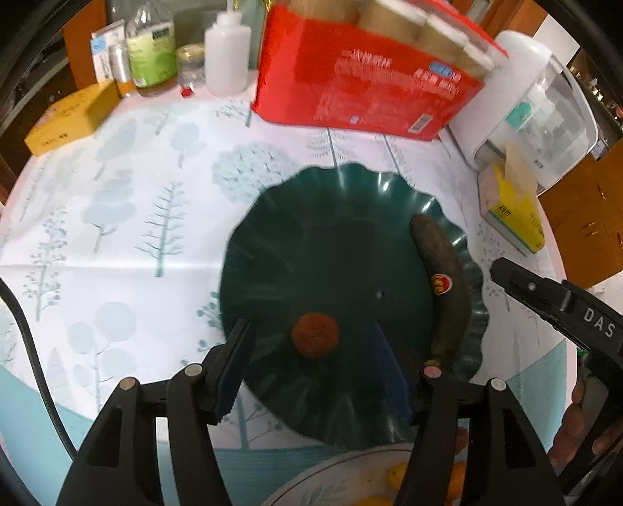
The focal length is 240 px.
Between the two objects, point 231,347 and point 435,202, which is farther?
point 435,202

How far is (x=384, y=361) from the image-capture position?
94 millimetres

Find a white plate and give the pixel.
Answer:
(311, 486)

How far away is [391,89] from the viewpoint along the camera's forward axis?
204mm

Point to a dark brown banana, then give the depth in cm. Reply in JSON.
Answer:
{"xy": [446, 288], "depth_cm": 18.4}

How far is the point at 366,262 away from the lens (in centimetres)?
20.4

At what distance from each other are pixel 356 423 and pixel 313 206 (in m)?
0.177

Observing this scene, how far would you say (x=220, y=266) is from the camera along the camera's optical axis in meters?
0.181

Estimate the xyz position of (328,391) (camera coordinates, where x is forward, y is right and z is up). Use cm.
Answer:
(15.7, 1.3, -9.3)

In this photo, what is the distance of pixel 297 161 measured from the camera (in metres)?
0.238

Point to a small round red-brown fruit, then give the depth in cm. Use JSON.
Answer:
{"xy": [314, 335], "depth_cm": 15.0}

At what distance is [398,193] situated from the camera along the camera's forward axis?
22.5 cm

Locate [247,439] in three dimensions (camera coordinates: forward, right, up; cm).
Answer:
(13.7, -4.6, -12.9)

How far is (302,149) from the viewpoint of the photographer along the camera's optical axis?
24.7 cm

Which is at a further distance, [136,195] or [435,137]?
[435,137]

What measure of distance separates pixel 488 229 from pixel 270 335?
12.81 inches

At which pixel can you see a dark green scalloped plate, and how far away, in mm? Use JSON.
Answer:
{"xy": [331, 249], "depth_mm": 200}

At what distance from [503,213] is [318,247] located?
0.279m

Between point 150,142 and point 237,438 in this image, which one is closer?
point 237,438

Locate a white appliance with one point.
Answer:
[537,116]

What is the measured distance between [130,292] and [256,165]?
0.169m

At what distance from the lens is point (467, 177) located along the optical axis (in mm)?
311

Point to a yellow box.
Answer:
[70, 116]
